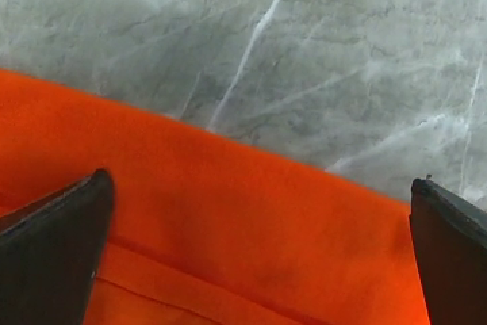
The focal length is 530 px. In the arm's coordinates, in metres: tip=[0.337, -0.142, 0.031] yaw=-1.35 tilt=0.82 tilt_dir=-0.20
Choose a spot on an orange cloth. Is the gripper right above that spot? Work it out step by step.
Orange cloth: at (257, 314)
Where the gripper would land: (232, 171)
Offset right in the image: about 0.010 m
Offset up in the image: about -0.052 m
Image right, in the arm's axes = (cos(yaw), sin(yaw)) = (cos(-1.35), sin(-1.35)) = (0.219, -0.976)
Image up, in the arm's axes = (-sin(yaw), cos(yaw)) = (0.976, 0.219)
Move = offset right * image right + offset up * image up = 0.010 * (0.219, -0.976) + (-0.052) * (0.976, 0.219) = (-0.049, -0.021) m
New position = tip + move = (0.337, -0.142) + (-0.049, -0.021) = (0.288, -0.163) m
Length of the move = sqrt((-0.049)^2 + (-0.021)^2) = 0.053 m
Lined up (within 0.02 m)? 0.053 >= 0.02, so no
